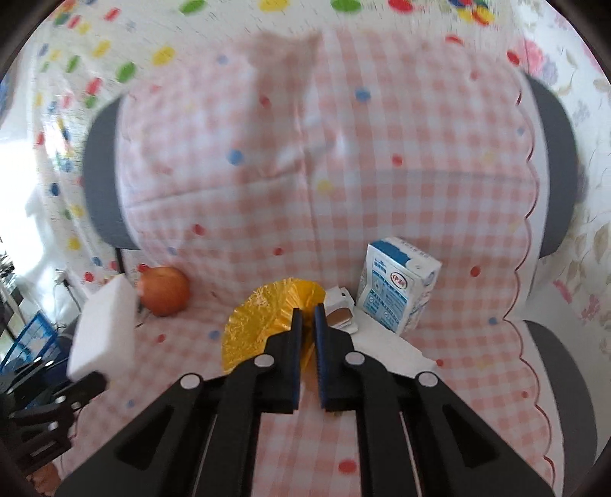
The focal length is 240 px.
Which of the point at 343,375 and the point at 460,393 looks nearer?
the point at 343,375

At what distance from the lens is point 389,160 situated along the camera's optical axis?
0.641 ft

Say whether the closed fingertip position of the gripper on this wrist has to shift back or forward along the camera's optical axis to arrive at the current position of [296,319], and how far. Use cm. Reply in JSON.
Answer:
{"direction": "back", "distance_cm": 2.3}

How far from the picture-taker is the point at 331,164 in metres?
0.204

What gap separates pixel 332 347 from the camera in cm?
8.8

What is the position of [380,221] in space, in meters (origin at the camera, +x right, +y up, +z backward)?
(0.075, 0.036, -0.225)

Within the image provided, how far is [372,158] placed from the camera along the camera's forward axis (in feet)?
0.646

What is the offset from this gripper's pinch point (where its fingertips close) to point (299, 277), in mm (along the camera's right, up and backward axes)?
(-8, 13, -148)

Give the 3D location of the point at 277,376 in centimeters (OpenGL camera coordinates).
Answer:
(-0.9, -4.1, -7.4)

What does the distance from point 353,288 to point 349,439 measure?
17.0 centimetres

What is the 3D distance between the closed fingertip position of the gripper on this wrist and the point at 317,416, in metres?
0.112

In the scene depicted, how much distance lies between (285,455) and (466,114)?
0.361m

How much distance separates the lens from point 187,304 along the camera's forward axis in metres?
0.323

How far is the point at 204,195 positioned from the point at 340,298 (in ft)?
0.604

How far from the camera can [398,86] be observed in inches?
6.73

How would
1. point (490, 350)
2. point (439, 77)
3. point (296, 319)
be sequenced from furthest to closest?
point (490, 350) > point (439, 77) > point (296, 319)

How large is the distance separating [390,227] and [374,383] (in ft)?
0.618

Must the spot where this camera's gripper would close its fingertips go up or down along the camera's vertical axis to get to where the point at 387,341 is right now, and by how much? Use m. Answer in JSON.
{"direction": "down", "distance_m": 0.043}

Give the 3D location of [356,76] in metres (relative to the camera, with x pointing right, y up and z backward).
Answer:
(0.049, 0.175, -0.173)

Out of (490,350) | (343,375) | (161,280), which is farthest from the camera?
(161,280)

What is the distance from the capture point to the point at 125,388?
190 mm

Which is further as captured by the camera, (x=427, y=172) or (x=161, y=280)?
(x=161, y=280)

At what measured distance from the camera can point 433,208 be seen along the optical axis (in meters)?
0.210

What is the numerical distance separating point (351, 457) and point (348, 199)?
23.2cm

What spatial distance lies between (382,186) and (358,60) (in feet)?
0.446

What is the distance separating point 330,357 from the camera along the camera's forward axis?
0.083 metres

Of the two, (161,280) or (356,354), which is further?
(161,280)
